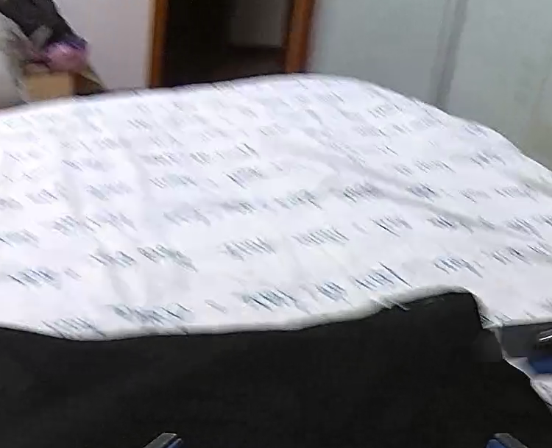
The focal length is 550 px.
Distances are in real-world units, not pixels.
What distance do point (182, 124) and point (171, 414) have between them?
1.597ft

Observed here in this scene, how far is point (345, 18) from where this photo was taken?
1.655 metres

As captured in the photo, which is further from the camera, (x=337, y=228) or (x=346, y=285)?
(x=337, y=228)

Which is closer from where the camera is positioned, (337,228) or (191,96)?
(337,228)

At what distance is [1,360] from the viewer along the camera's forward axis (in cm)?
26.8

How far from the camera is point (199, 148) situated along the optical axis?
605 mm

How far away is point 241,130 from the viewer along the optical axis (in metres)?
0.671

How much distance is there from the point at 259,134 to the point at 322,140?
0.075m

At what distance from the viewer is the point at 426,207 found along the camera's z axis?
50.5 centimetres

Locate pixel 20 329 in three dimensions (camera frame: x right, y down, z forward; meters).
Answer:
(-0.149, 0.056, 0.292)

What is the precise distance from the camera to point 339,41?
170.4cm

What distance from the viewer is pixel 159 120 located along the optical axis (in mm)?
695

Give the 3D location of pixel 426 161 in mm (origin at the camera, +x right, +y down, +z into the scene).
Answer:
(173, -76, 626)

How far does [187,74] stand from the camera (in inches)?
137.32

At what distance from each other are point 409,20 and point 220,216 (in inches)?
42.14

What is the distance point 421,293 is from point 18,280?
0.920 feet

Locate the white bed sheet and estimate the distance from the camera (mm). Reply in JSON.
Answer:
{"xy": [193, 204], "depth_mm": 476}

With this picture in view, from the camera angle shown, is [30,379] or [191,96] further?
[191,96]
